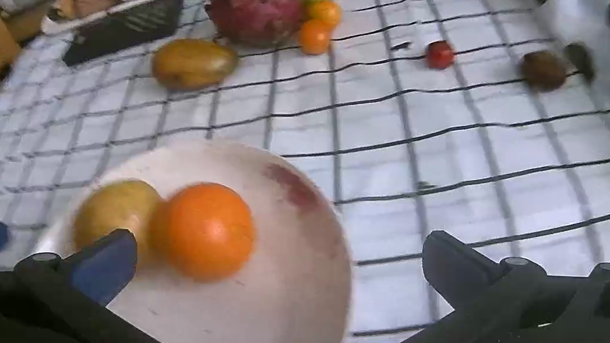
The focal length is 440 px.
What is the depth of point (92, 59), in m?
0.457
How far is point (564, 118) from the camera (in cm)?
24.3
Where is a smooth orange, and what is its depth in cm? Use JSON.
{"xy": [207, 226], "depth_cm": 20.6}
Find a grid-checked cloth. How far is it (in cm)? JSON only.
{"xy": [563, 179], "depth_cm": 21.4}
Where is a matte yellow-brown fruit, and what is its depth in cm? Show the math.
Location: (184, 63)
Edge pixels: (193, 89), (195, 39)
Size in pixels = √((195 − 193)² + (89 − 39)²) = 50 px
Actual size ≈ 4.2 cm
Distance from the camera = focal length × actual size ÷ size in pixels = 440 × 4.2 ÷ 50 = 37.0 cm
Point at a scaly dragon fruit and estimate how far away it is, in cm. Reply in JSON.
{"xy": [256, 7], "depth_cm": 33.4}
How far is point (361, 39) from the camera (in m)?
0.350
